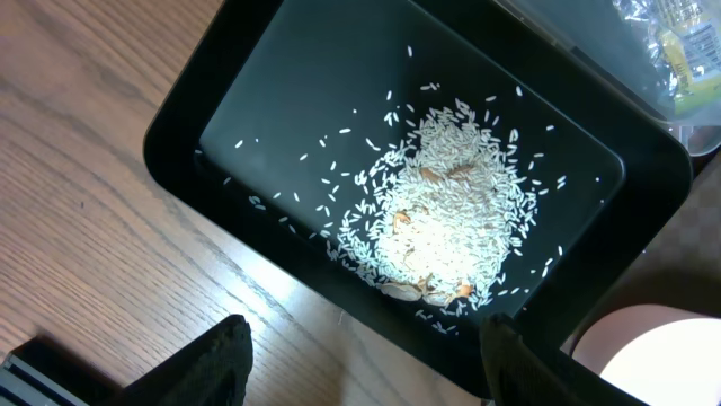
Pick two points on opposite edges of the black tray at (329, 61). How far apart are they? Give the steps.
Real size ~ 27.4 cm
Edges: (215, 19), (607, 286)
Apparent size = sqrt((607 - 215)**2 + (286 - 19)**2) = 474 px
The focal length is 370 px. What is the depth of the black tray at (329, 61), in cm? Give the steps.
Depth = focal length * real size / apparent size = 370 * 27.4 / 474 = 21.4 cm
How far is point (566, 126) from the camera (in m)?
0.236
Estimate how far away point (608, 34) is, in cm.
21.8
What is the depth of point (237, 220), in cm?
23.3
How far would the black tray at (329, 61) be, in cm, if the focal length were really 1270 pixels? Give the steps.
Depth = focal length * real size / apparent size = 1270 * 27.4 / 474 = 73.4 cm
